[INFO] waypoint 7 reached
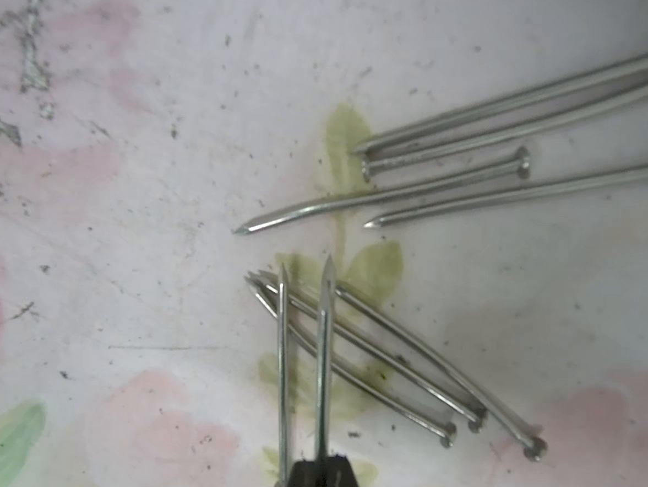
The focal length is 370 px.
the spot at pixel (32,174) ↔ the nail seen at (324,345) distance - 4 inches.
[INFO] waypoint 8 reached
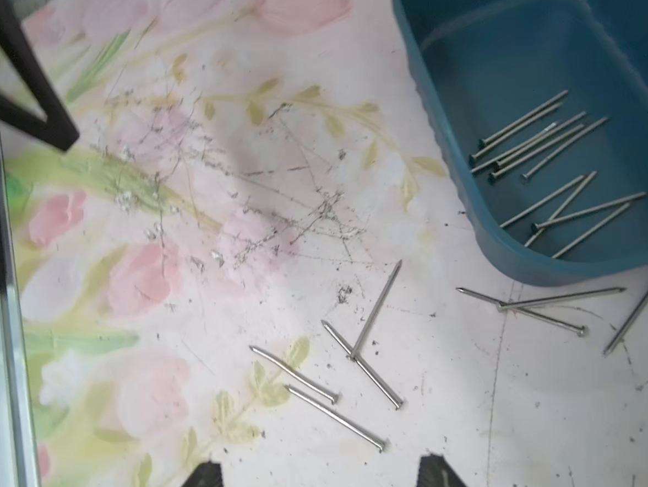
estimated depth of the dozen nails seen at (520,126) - 11 inches.
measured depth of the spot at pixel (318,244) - 11 inches.
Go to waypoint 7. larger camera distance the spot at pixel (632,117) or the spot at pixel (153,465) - The spot at pixel (153,465).
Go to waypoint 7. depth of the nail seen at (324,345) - 4 inches.
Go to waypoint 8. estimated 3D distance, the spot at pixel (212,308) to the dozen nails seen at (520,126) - 10 inches.
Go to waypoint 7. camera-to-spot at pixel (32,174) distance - 4 inches.
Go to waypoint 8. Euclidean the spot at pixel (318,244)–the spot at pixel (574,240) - 7 inches.
